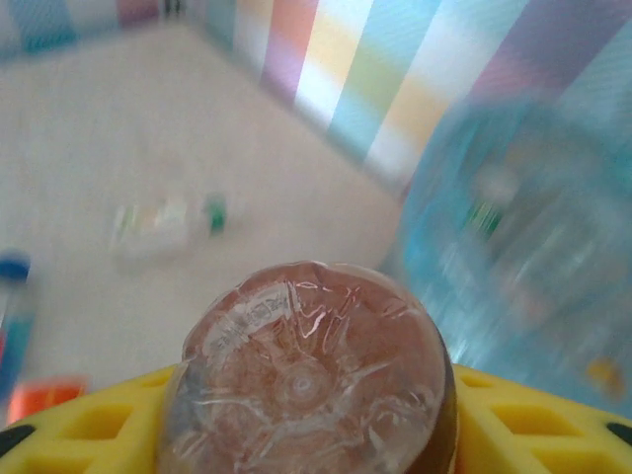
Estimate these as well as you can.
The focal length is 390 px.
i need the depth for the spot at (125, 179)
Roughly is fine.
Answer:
about 535 mm
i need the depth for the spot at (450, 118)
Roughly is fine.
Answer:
about 292 mm
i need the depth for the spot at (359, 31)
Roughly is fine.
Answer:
about 548 mm
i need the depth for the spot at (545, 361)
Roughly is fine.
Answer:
about 195 mm
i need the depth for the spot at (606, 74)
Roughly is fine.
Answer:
about 386 mm
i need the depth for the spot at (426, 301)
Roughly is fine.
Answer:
about 245 mm
